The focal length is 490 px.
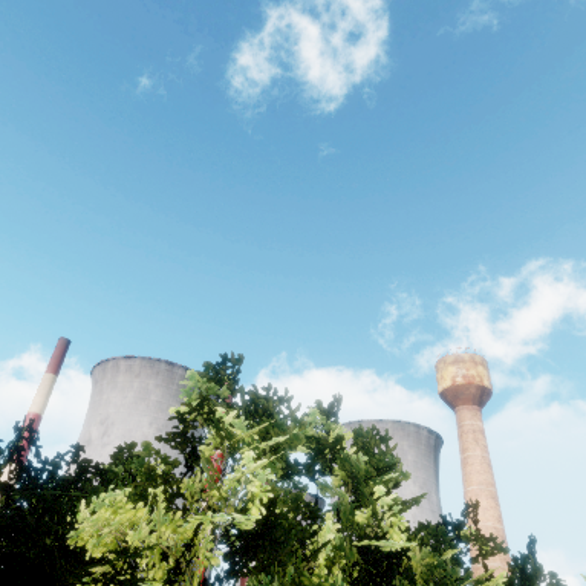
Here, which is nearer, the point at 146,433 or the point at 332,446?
the point at 332,446

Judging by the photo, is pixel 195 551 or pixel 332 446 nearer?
pixel 195 551

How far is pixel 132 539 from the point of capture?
351 inches

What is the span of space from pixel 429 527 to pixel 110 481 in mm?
14880

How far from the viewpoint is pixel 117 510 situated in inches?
372

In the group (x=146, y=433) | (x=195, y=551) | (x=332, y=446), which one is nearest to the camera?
(x=195, y=551)

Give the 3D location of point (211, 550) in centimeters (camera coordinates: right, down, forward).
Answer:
(-175, 546, 1036)

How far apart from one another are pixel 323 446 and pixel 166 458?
21.2 feet

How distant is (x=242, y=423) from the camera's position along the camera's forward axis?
11889 mm

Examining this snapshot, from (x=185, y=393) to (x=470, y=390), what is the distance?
6515 centimetres

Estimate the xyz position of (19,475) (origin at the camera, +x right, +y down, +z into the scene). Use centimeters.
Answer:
(-528, 350, 917)

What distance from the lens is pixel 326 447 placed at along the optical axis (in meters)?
15.1

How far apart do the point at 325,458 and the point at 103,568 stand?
7.95 metres

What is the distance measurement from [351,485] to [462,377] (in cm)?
6063

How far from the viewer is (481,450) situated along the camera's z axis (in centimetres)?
6671

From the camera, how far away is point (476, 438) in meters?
67.7

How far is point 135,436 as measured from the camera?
78.0m

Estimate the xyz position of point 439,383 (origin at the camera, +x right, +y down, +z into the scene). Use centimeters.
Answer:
(2150, 1338, 7381)

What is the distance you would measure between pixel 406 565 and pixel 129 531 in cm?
1409

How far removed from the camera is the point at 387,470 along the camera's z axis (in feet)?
47.4

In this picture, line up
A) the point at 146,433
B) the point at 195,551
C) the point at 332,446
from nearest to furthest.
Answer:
the point at 195,551
the point at 332,446
the point at 146,433

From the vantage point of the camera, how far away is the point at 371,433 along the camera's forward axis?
1536 cm
